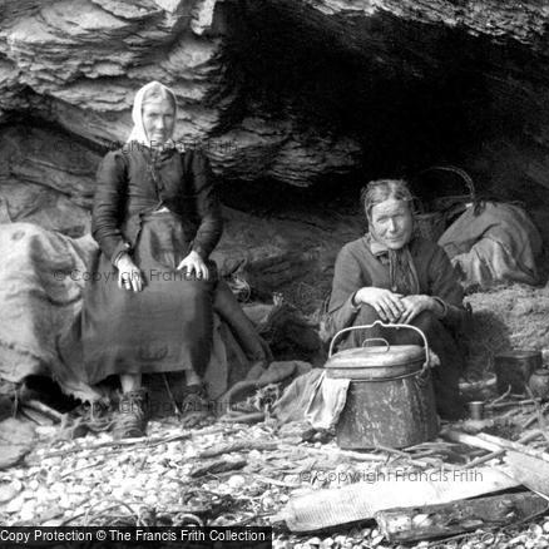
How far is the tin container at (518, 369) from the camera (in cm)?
562.5
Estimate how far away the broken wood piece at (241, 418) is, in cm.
564.1
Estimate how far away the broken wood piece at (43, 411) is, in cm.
576.2
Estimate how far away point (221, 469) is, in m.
4.648
